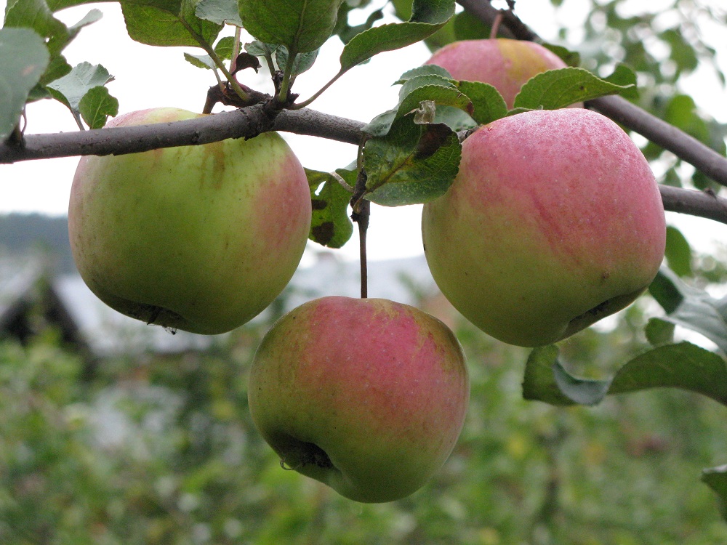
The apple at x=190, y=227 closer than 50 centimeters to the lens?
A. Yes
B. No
A.
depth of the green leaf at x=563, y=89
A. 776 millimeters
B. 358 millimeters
B.
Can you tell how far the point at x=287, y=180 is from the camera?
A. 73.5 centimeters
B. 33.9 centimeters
B.
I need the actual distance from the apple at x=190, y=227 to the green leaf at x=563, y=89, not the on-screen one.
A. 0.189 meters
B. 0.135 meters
B.
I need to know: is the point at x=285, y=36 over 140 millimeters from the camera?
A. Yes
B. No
A.
